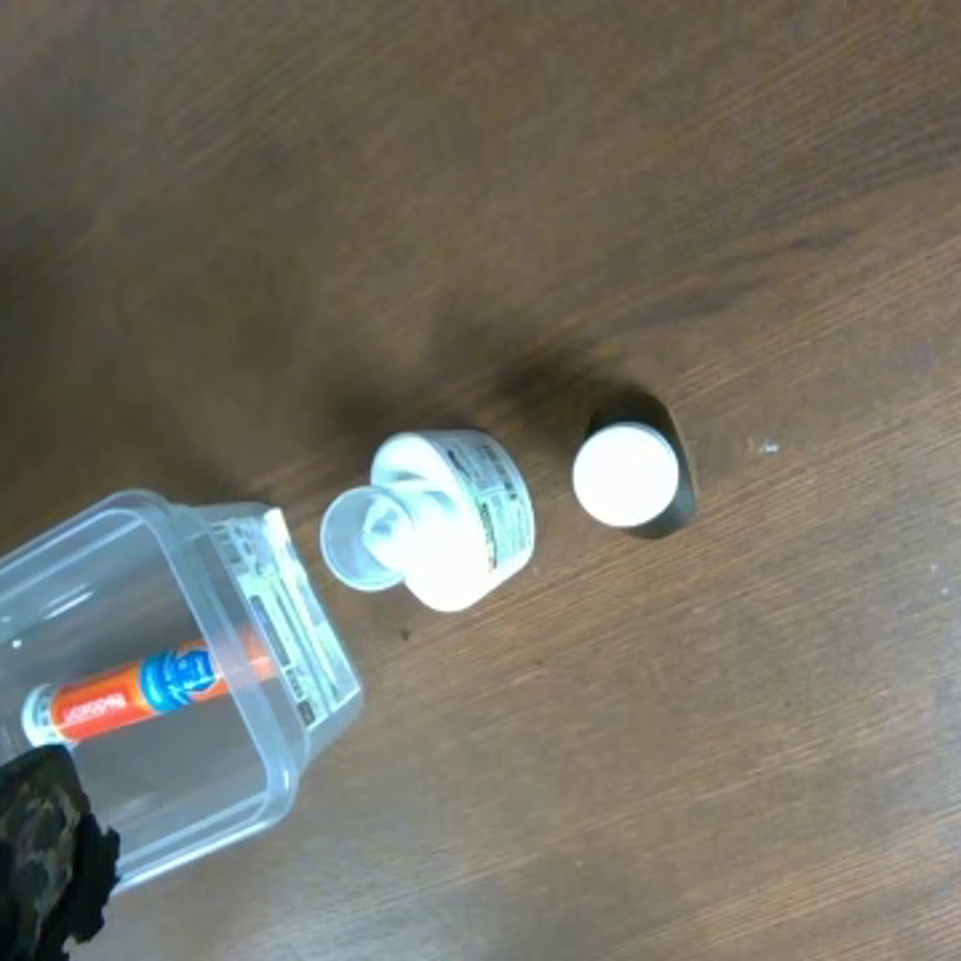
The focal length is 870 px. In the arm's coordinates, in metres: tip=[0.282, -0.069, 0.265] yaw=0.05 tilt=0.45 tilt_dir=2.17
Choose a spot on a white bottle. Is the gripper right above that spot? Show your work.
White bottle: pixel (431, 532)
Where the gripper would land: (656, 540)
Gap right in the picture ≈ -0.065 m
Gap up in the picture ≈ 0.009 m
Picture right, in the arm's axes = (cos(yaw), sin(yaw)) = (cos(0.05), sin(0.05)) = (0.999, 0.050)
Picture up, in the arm's axes = (-sin(yaw), cos(yaw)) = (-0.050, 0.999)
Move = gap right * picture right + gap up * picture up = -0.065 * (0.999, 0.050) + 0.009 * (-0.050, 0.999) = (-0.065, 0.006) m
New position = tip + move = (0.282, -0.069) + (-0.065, 0.006) = (0.217, -0.063) m
Distance to move = sqrt((-0.065)^2 + 0.006^2) = 0.065 m
Lined up (within 0.02 m)? 0.065 >= 0.02, so no
